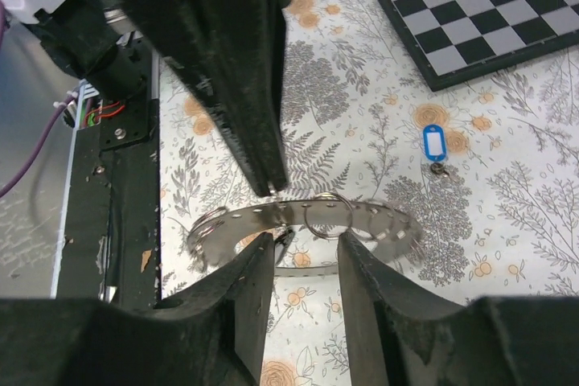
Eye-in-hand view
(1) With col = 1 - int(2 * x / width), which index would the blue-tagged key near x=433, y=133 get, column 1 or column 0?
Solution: Column 0
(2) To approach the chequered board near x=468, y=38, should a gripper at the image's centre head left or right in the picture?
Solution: Right
